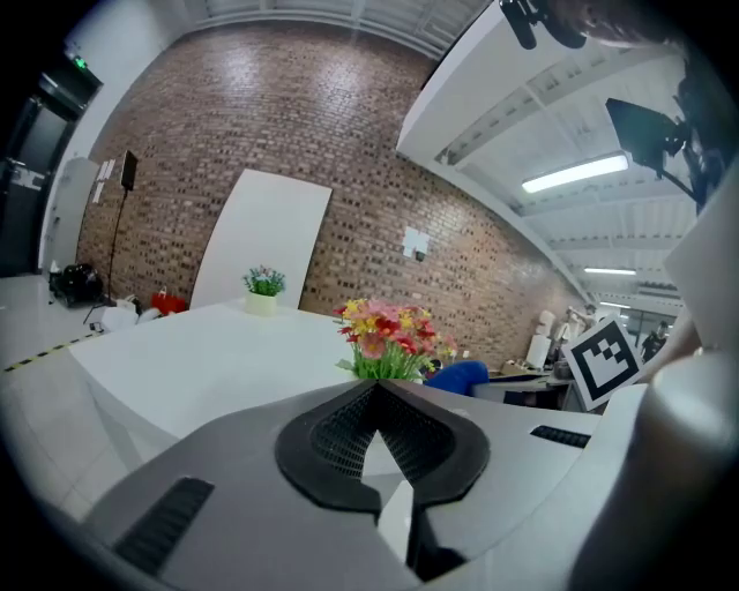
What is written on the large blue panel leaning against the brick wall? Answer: The panel is white and appears blank.
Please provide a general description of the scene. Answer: The photo is a wide, fisheye view of an indoor room with a brick wall and a white ceiling fitted with strip lights. A white table and two arrangements of flowers are in view, with a grey and black gripper in the foreground. A black-and-white square marker and a cluttered work area appear on the right.
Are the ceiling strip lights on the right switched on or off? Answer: The ceiling strip lights are switched on.
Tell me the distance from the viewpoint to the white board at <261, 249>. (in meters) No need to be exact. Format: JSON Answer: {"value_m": 1.2}
